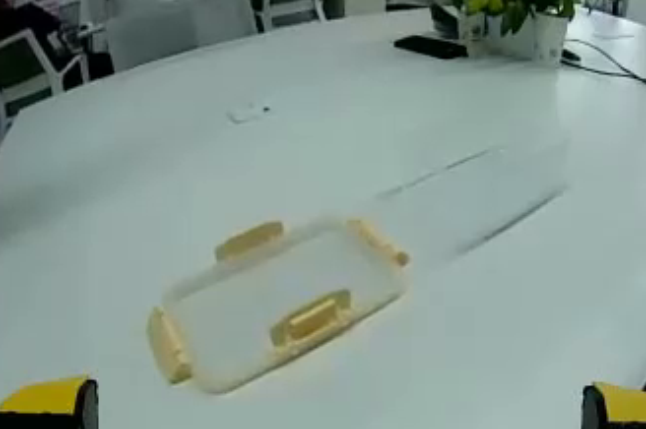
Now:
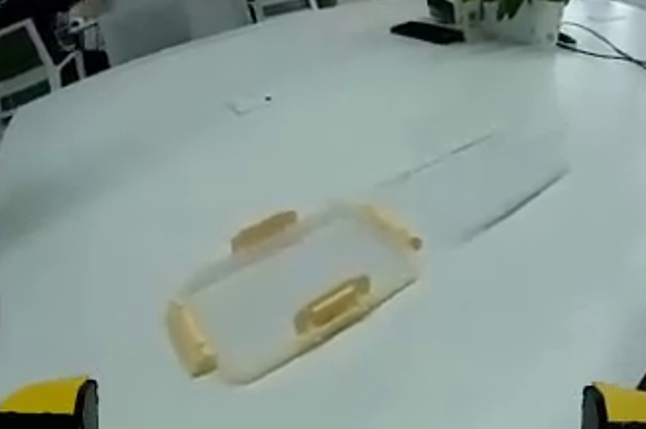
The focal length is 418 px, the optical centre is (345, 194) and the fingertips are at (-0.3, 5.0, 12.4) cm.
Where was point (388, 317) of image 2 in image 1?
[372, 332]
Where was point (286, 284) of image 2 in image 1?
[268, 294]
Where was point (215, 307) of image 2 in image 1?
[193, 315]
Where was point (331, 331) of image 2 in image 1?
[310, 344]
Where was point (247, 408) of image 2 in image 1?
[228, 415]
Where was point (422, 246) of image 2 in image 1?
[408, 263]
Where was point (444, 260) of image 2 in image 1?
[432, 276]
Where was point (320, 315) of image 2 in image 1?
[298, 329]
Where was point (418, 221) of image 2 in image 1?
[404, 237]
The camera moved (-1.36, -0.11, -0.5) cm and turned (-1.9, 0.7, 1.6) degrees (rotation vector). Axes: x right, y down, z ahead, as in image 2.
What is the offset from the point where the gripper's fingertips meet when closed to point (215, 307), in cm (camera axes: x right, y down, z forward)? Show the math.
Match in image 1: (193, 315)
Lens distortion: too large to triangulate
Depth ~ 30.2 cm
Right of the camera ~ -10.0 cm
Down from the camera ~ 8.7 cm
Offset = (right, down, depth) - fingertips = (-10.0, 8.7, 30.2) - (-0.3, 5.0, 12.4) = (-9.7, 3.7, 17.8) cm
Between the fingers? no
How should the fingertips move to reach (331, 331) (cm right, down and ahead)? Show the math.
Match in image 1: (310, 344)
Lens distortion: small
With the camera's turn undone = (310, 344) rotated by (1.9, -0.7, -1.6) degrees = (309, 330)
Disparity in x = 309 - 331 = -22 px
Pixels from centre = 309 - 345 = -36 px
Depth = (focal length * move right - pixels from centre * move ahead) / disparity = (418 * (-1.36) - (-36) * (-0.5)) / (-22) = (-568.48 - 18) / (-22) = -586.48 / (-22) = 26.7 cm
Right of the camera ~ -0.9 cm
Down from the camera ~ 9.0 cm
Offset = (right, down, depth) - fingertips = (-0.9, 9.0, 26.7) - (-0.3, 5.0, 12.4) = (-0.6, 4.0, 14.3) cm
Between the fingers? no
